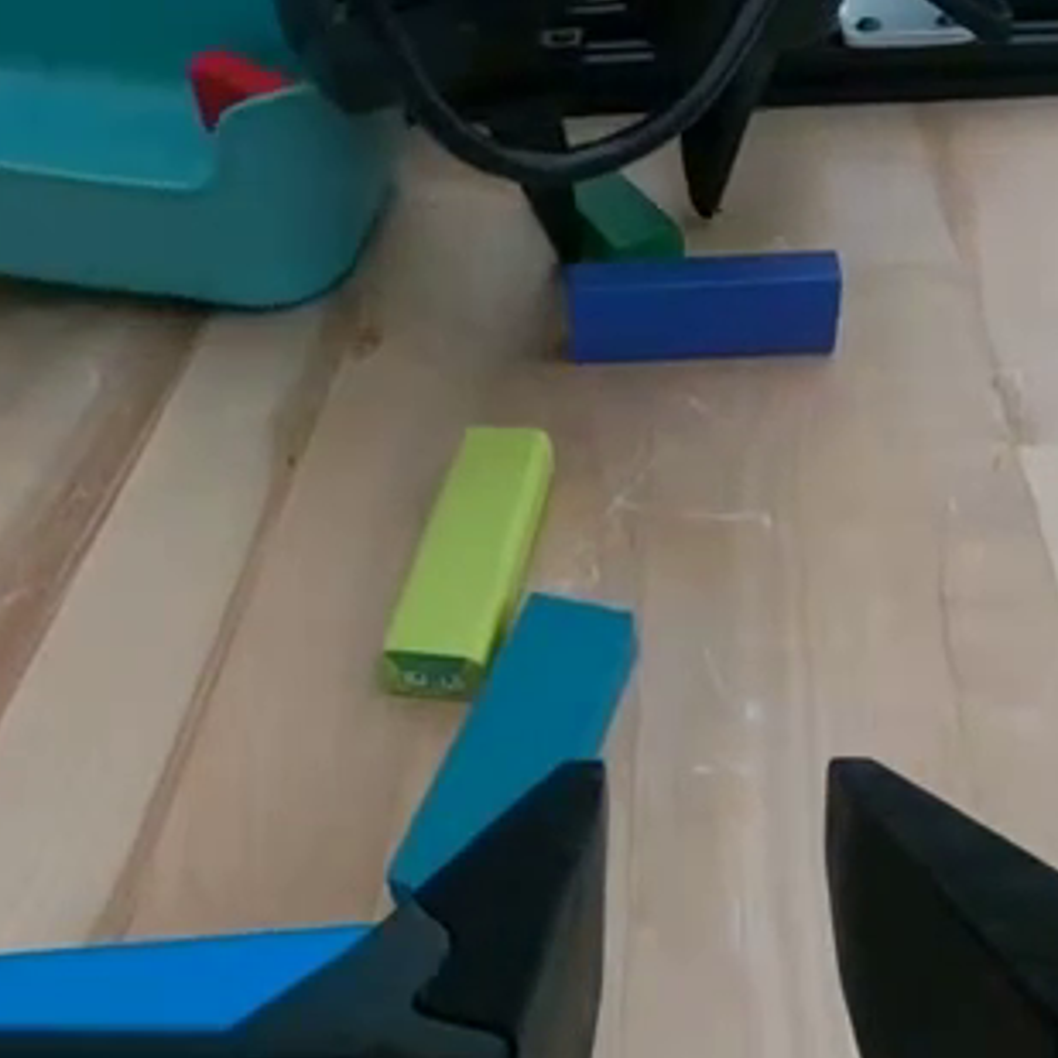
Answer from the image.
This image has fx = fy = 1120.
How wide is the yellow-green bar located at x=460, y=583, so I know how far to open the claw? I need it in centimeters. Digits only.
2.4

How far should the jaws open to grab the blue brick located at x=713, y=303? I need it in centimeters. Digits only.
2.7

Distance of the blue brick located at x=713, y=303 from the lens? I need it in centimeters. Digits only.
30.7

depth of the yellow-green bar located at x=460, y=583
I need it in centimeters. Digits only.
24.5

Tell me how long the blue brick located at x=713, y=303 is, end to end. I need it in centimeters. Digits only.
7.5

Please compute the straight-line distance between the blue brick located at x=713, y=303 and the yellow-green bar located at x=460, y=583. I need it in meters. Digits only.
0.118

